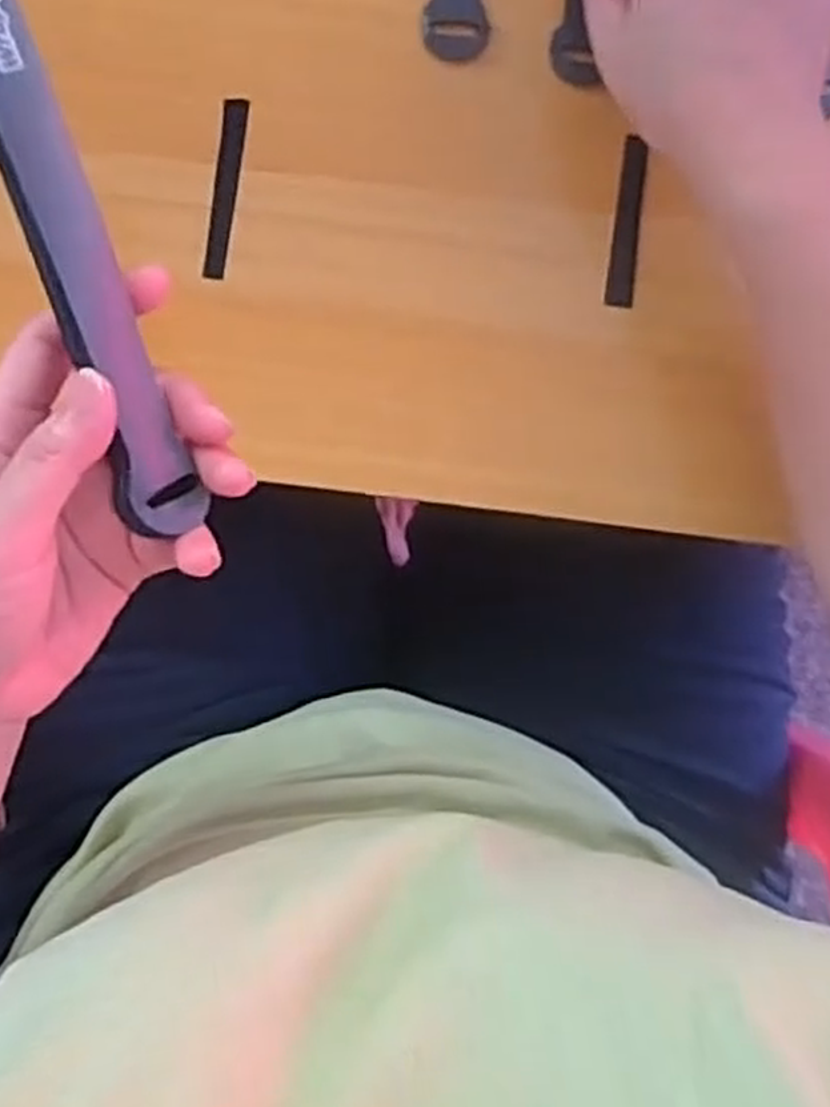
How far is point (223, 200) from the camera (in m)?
0.40
